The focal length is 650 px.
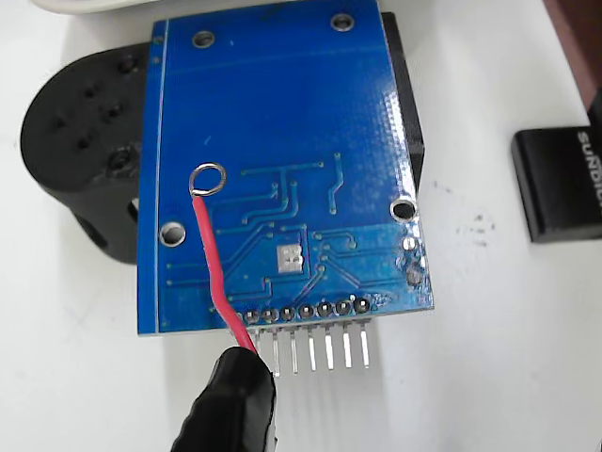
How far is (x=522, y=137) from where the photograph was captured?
277mm

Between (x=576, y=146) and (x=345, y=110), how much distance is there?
12.3 centimetres

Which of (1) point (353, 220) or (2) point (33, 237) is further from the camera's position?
(2) point (33, 237)

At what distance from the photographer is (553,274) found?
26.1cm

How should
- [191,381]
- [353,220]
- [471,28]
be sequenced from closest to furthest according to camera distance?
[353,220] → [191,381] → [471,28]

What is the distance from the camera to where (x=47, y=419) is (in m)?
0.246

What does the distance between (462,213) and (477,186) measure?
0.050 ft

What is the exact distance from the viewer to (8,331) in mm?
263

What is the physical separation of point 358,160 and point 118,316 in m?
0.129

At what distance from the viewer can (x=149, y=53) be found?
23.7cm

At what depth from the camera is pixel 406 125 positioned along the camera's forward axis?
0.213 metres

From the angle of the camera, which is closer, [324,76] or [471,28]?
[324,76]

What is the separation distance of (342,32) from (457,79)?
9.8 centimetres

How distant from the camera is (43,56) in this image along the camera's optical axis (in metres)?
0.332

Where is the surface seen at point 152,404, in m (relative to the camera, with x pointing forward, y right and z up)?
(0.248, -0.067, -0.072)

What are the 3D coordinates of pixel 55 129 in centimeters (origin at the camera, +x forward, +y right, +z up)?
(22.7, -10.1, 3.8)

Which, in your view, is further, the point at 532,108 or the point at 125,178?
the point at 532,108

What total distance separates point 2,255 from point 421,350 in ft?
0.657

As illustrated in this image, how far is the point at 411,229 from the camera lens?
0.195m

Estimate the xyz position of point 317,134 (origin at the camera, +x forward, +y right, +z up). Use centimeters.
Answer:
(21.1, 0.0, 3.1)

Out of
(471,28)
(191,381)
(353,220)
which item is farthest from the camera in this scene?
(471,28)

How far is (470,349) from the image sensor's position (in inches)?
9.84
